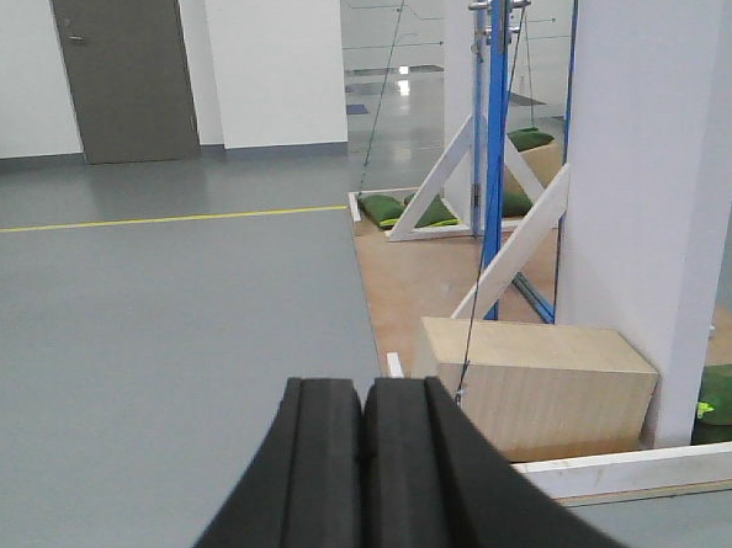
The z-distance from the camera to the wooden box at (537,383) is 1.30 m.
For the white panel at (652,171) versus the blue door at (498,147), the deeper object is the blue door.
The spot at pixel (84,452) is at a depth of 1.57 m.
